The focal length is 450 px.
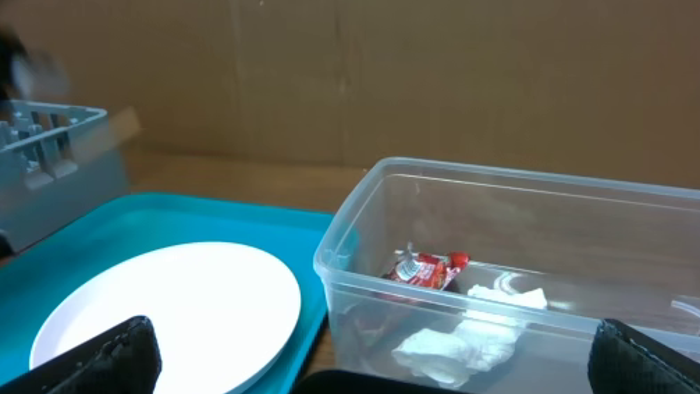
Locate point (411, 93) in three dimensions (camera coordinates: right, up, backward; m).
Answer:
(0.080, 0.134, -0.579)

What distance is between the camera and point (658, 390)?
72mm

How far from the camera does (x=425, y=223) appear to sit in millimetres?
426

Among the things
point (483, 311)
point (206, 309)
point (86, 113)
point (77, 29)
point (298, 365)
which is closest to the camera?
point (483, 311)

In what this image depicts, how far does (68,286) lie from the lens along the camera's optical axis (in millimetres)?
415

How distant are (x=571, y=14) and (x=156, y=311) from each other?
1.699ft

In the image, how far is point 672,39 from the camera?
47.7cm

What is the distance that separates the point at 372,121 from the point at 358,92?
44 millimetres

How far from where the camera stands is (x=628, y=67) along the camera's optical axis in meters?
0.502

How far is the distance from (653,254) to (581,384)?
190 millimetres

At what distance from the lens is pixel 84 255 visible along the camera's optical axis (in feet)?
1.498

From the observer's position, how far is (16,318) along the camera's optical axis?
381mm

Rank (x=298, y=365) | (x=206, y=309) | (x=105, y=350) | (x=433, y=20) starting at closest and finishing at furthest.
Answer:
(x=105, y=350) → (x=298, y=365) → (x=206, y=309) → (x=433, y=20)

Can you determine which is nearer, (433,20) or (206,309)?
(206,309)

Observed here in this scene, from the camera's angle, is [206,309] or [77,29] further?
[77,29]

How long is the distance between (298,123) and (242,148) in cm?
10.0

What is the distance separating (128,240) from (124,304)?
0.398 ft

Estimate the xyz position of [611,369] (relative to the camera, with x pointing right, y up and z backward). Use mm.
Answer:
(51, -34, -86)

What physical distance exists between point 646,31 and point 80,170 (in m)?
0.659

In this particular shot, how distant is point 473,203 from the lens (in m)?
0.404

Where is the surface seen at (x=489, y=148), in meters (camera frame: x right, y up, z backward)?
(0.185, 0.065, -0.588)

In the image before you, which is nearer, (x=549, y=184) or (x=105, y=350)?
(x=105, y=350)

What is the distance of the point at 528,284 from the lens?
0.394 metres
